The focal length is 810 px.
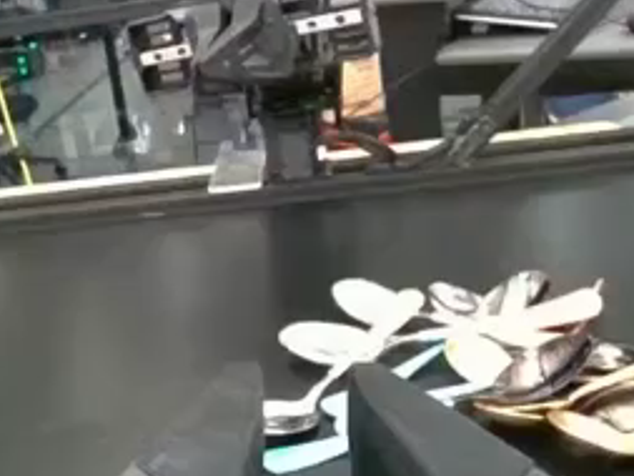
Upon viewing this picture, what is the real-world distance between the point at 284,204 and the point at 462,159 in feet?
0.541

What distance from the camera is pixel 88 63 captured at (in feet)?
11.070

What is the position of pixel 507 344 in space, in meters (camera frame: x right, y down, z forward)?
(0.095, 0.055, 0.426)

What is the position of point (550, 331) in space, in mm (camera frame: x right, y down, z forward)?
(121, 50, 441)

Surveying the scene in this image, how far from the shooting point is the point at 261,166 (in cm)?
78.4

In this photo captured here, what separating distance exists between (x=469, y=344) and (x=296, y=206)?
312 millimetres

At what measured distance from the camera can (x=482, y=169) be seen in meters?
0.744

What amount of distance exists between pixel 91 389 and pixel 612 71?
30.61 inches

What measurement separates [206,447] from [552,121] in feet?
3.334

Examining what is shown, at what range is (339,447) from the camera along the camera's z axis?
0.383 meters

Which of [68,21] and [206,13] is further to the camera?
[68,21]

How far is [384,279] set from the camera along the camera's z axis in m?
0.563

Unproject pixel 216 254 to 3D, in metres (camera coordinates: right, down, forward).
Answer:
(-0.080, 0.013, 0.632)

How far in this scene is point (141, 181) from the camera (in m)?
0.796

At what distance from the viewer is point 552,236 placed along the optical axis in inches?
23.83

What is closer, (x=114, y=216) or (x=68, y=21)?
(x=114, y=216)

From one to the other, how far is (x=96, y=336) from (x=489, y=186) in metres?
0.376

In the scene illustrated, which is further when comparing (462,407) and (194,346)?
(194,346)

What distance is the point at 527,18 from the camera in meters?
1.083

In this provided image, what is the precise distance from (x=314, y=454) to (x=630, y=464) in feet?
0.445

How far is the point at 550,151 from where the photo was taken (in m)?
0.775

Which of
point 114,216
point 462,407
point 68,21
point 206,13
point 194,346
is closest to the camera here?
point 462,407

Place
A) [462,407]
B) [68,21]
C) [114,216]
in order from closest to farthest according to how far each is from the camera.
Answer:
[462,407]
[114,216]
[68,21]
